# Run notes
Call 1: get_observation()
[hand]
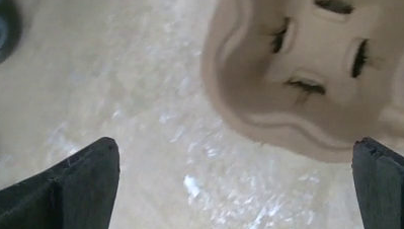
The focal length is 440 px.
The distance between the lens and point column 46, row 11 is 0.330 m.
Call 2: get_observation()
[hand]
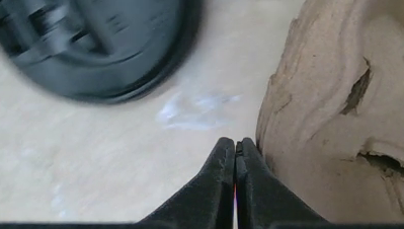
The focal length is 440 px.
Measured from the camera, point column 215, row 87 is 0.201 m away.
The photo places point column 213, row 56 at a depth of 0.198 m.
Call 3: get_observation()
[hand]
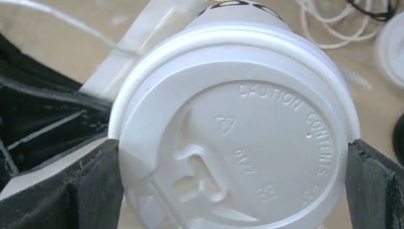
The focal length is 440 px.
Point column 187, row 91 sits 0.137 m from the camera.
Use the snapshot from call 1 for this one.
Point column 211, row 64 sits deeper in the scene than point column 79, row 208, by 0.099 m.
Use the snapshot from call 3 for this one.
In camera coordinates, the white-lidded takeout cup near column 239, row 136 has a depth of 0.144 m.
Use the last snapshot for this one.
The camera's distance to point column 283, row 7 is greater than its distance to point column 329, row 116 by 0.396 m.
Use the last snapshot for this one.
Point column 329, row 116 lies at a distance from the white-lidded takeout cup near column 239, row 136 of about 0.030 m.
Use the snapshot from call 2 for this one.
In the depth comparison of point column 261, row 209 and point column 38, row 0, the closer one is point column 261, row 209.
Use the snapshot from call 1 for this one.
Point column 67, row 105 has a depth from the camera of 0.337 m.
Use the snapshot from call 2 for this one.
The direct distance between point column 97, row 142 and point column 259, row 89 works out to 0.080 m.
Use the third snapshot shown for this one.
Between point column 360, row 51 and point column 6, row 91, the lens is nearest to point column 6, row 91.
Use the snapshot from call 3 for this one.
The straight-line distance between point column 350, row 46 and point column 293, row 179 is 0.406 m.
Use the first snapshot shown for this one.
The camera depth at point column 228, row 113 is 0.215 m.
